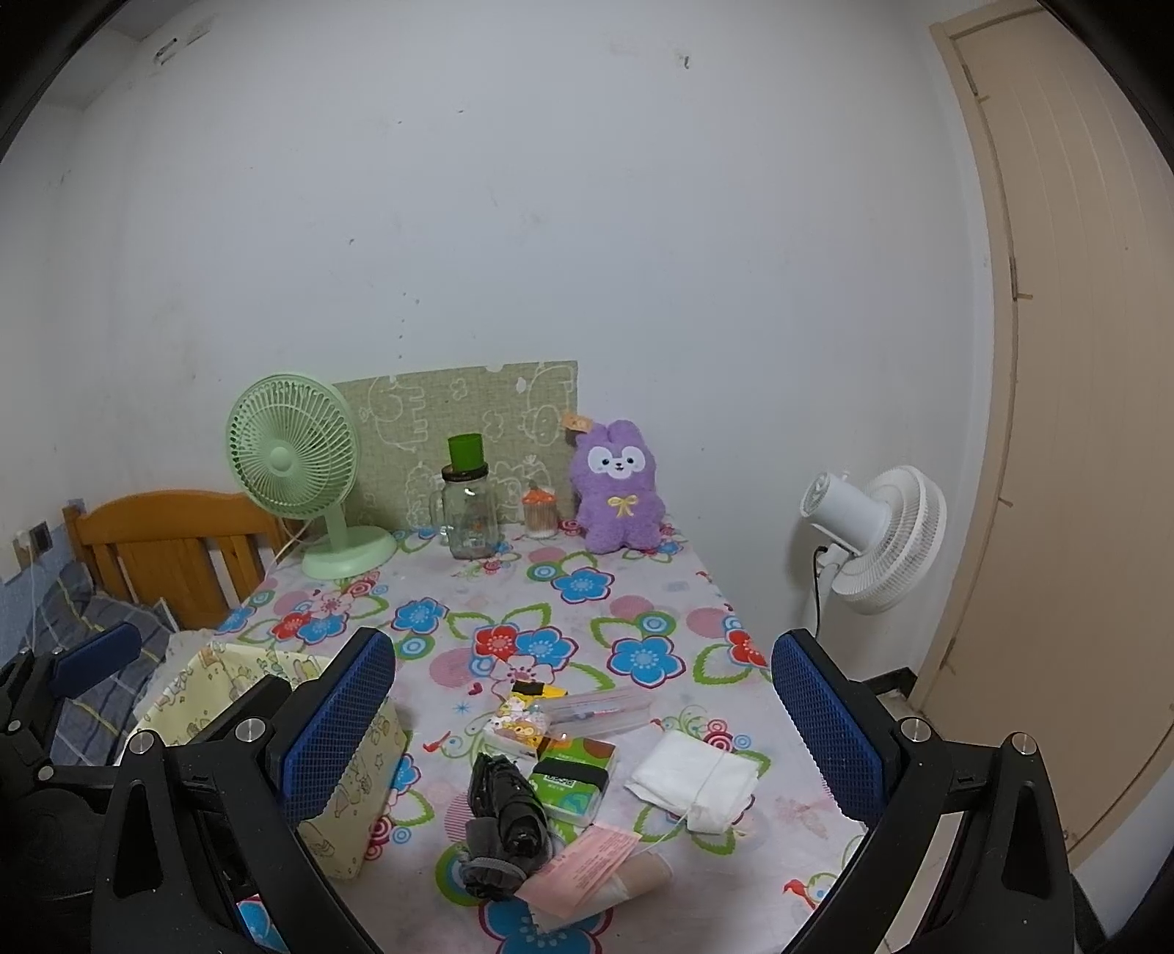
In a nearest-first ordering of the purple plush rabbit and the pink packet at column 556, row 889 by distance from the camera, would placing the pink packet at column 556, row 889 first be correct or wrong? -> correct
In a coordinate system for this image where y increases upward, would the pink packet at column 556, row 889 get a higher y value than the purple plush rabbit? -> no
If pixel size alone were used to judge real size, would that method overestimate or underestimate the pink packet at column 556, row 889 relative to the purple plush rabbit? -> overestimate
